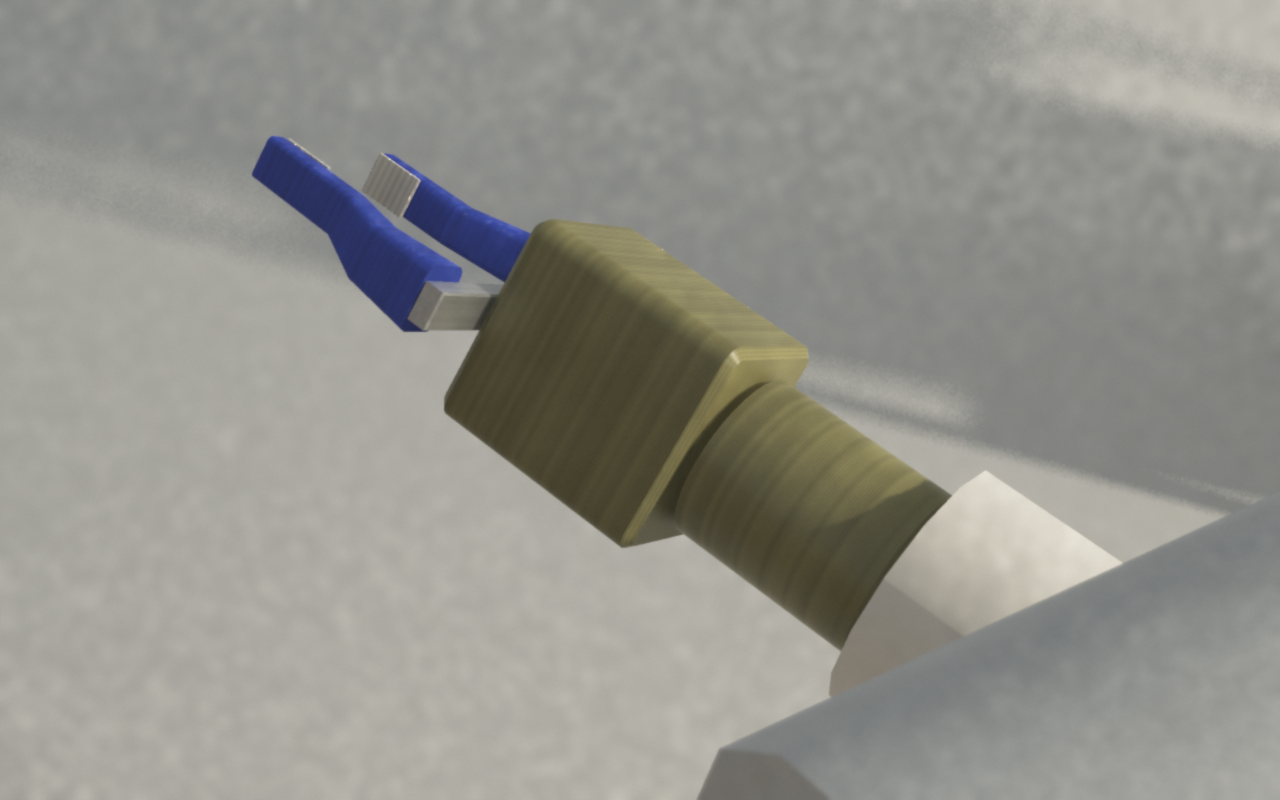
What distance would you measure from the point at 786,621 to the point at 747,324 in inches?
14.41

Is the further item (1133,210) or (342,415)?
(1133,210)

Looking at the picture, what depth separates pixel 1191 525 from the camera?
80.7 cm

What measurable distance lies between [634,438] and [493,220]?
0.102m

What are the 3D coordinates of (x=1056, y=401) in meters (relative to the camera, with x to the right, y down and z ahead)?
(0.203, 0.001, 0.862)

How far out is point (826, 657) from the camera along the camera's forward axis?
0.751 meters

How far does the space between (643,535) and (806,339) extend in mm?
493

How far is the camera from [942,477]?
2.707 ft

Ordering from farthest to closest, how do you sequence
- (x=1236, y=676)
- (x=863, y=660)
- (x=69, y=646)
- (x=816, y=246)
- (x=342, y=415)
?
(x=816, y=246)
(x=342, y=415)
(x=69, y=646)
(x=863, y=660)
(x=1236, y=676)

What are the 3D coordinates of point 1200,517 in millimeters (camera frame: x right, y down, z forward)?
(257, 54, 811)

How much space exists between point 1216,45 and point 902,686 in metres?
0.972

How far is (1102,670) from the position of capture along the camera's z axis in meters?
0.191

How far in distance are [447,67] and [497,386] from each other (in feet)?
2.190

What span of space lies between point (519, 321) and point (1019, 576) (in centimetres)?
12.9

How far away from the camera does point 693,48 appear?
1.069m

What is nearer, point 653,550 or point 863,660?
point 863,660

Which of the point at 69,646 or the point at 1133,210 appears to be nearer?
the point at 69,646

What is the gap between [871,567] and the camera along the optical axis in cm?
38.0

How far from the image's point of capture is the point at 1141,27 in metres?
1.094

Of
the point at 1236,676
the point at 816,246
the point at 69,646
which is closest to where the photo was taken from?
the point at 1236,676

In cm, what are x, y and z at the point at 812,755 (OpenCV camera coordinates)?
(1.8, 3.8, 18.7)

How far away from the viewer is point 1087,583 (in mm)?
221

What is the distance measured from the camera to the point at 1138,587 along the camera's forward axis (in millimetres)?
205
